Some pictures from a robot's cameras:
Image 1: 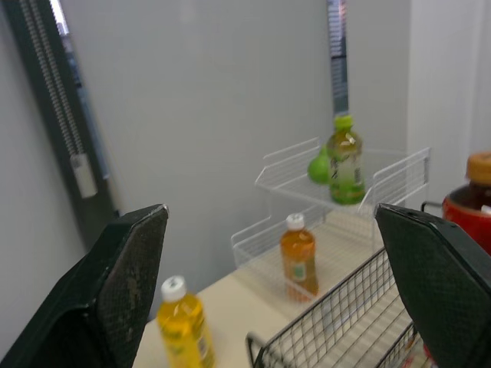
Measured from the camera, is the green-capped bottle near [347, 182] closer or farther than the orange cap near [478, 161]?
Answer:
farther
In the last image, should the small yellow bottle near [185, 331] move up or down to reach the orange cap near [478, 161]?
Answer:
up
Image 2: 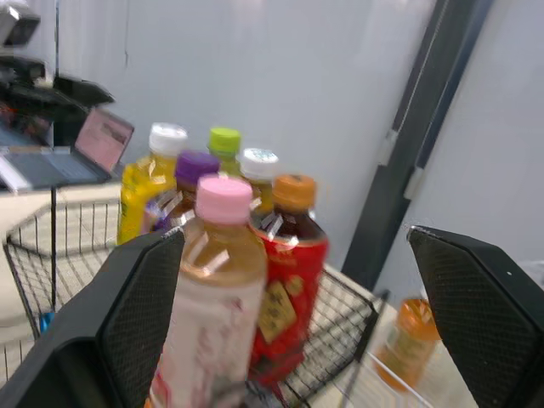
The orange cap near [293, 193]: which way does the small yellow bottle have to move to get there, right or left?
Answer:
right
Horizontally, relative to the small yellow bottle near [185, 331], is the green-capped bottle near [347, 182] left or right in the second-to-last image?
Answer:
right
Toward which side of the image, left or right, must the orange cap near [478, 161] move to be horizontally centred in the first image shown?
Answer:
left
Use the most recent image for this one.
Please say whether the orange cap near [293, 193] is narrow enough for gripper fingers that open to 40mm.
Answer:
yes
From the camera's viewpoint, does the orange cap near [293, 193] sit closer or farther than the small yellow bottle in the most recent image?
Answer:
closer
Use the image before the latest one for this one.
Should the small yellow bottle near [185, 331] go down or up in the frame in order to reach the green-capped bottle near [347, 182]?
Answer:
up
